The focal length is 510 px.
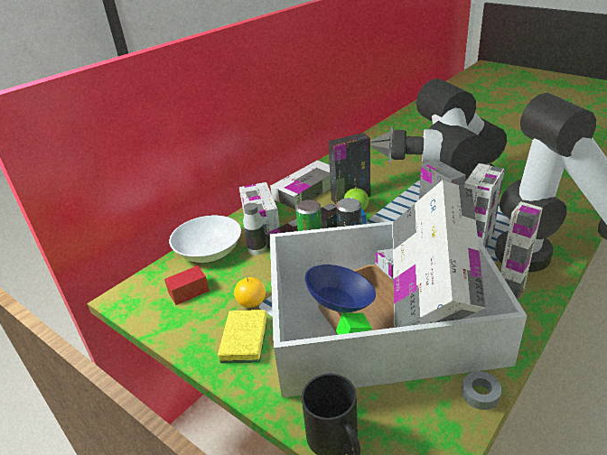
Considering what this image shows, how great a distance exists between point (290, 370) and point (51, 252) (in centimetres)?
58.3

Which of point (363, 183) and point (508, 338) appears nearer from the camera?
point (508, 338)

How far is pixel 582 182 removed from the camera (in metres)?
0.923

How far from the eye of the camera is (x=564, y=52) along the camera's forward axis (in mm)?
1989

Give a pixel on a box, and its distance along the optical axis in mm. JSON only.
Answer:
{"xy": [350, 165], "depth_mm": 1260}

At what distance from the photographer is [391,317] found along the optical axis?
37.79 inches

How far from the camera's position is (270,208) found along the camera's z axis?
3.905 ft

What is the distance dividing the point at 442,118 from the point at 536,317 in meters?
0.486

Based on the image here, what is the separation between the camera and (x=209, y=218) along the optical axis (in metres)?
1.230

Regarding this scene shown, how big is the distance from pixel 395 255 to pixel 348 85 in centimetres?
90.9

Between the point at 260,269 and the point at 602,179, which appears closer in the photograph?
the point at 602,179

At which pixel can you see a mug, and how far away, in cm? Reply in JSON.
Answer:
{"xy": [331, 403], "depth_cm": 79.2}

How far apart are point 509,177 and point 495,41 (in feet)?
3.489

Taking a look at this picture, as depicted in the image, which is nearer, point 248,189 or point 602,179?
point 602,179

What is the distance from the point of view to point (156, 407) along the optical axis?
57.41 inches

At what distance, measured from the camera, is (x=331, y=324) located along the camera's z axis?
95.7 centimetres

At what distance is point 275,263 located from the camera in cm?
94.3

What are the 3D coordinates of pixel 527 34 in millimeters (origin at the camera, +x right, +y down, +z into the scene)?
(931, -804, 2051)

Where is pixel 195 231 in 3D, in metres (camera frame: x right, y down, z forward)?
(-0.254, 0.010, 1.225)
